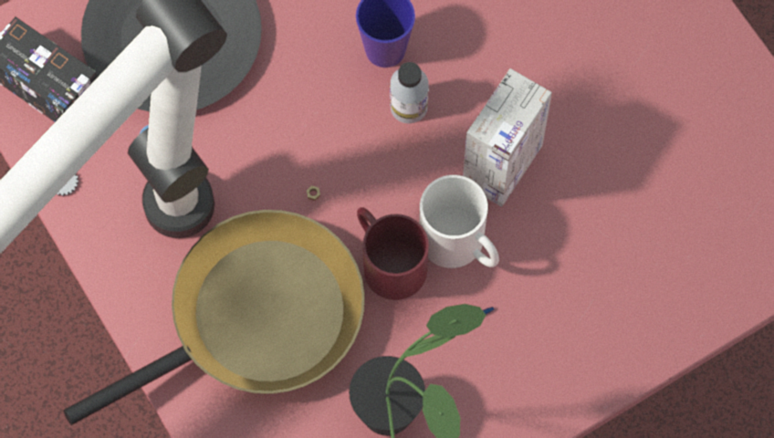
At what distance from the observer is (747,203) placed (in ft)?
9.244

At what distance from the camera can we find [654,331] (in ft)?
9.052

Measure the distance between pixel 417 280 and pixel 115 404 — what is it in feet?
3.202

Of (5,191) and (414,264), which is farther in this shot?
(414,264)

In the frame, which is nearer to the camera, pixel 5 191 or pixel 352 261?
pixel 5 191

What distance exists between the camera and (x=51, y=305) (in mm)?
3611

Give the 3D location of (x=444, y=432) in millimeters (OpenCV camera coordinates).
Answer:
(64, 239, 2452)

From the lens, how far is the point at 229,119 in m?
2.857

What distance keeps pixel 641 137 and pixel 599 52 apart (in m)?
0.131

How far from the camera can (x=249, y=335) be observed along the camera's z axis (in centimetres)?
275.3

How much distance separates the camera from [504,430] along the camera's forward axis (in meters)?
2.716

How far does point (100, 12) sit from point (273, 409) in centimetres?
58.6

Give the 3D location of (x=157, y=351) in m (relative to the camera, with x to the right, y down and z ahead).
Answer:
(-0.288, 0.167, 2.750)

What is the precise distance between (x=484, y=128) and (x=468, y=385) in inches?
12.86

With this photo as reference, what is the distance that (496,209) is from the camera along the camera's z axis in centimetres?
281.5

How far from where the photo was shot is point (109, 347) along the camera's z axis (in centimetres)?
358.7

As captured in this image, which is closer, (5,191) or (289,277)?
(5,191)
